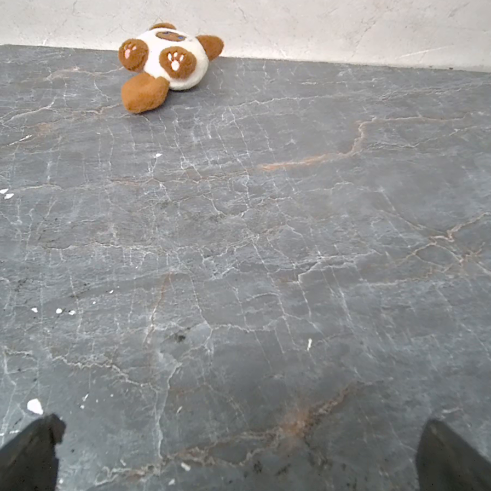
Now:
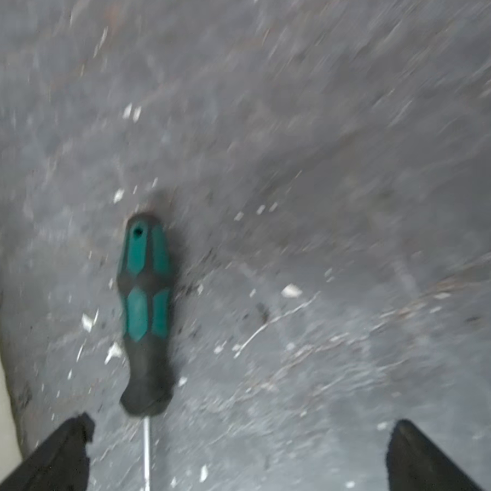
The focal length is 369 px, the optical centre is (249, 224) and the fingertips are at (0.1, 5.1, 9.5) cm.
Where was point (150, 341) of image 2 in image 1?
out of view
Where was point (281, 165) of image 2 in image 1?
[101, 278]
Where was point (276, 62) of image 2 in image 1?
[143, 202]
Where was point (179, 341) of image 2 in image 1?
out of view
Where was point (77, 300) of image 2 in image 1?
out of view
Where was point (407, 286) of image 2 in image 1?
[154, 442]
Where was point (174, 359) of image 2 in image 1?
out of view
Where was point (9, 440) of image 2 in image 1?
out of view
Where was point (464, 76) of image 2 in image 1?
[282, 264]
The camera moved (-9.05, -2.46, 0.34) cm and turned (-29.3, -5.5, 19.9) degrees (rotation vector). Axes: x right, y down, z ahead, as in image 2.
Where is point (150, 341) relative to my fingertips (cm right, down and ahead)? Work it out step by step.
In image 1: out of view, so can't triangulate
Depth ≈ 19.3 cm
Right of the camera ≈ -5.2 cm
Down from the camera ≈ 5.7 cm
From the fingertips = (right, down, depth) - fingertips = (-5.2, 5.7, 19.3) - (0.1, 5.1, 9.5) = (-5.3, 0.6, 9.8) cm
Between the fingers? no
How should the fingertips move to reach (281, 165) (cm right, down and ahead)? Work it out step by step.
In image 1: (101, 278)
Lens distortion: small
Corrected for the turn = (101, 278) rotated by (29.3, 5.5, -19.9) degrees = (131, 131)
Shift in x = 131 - 281 = -150 px
Pixels from centre = 131 - 249 = -118 px
Depth = (focal length · move right - pixels from centre · move ahead) / shift = (369 · (-9.05) - (-118) · 0.34) / (-150) = (-3339.45 - (-40.12)) / (-150) = -3299.33 / (-150) = 22.0 cm
Right of the camera ≈ 1.9 cm
Down from the camera ≈ -3.3 cm
From the fingertips = (right, down, depth) - fingertips = (1.9, -3.3, 22.0) - (0.1, 5.1, 9.5) = (1.8, -8.4, 12.5) cm
Between the fingers? no
